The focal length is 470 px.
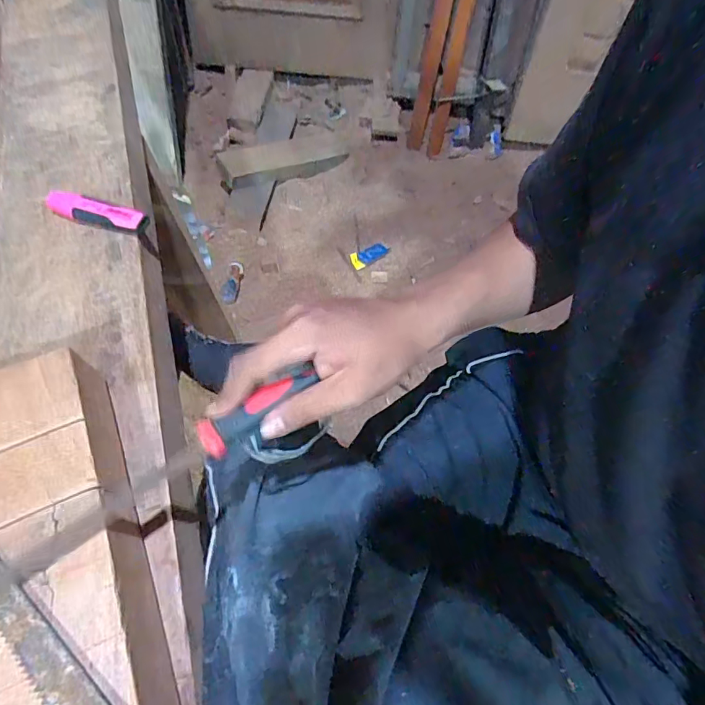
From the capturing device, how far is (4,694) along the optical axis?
0.818 ft

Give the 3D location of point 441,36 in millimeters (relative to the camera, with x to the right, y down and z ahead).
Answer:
(272, -967, 1432)

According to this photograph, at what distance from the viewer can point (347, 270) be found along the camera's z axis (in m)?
1.38

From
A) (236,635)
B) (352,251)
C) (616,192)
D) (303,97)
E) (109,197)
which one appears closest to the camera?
(236,635)

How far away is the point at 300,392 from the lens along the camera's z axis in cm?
31.1

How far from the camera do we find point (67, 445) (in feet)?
1.03

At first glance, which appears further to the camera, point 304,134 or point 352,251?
point 304,134

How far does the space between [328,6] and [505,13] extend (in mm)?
564

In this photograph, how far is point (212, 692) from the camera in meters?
0.29

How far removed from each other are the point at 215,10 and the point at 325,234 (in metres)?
0.86

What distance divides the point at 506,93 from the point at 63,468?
1.73 meters

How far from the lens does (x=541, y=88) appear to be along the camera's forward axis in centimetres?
148.0

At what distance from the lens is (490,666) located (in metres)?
0.29

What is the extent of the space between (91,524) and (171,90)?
1465mm

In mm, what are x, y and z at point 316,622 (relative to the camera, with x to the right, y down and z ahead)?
(-21, 163, 282)

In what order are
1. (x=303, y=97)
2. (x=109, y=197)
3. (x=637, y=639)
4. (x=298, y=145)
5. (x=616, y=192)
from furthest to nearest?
1. (x=303, y=97)
2. (x=298, y=145)
3. (x=109, y=197)
4. (x=616, y=192)
5. (x=637, y=639)

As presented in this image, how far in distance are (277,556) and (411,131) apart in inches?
62.64

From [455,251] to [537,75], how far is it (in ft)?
1.99

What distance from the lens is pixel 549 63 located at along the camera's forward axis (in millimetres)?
1430

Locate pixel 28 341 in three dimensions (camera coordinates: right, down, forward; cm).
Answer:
(-28.7, -1.0, 41.5)

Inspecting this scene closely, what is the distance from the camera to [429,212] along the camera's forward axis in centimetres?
151.3

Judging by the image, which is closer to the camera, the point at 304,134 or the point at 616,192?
the point at 616,192
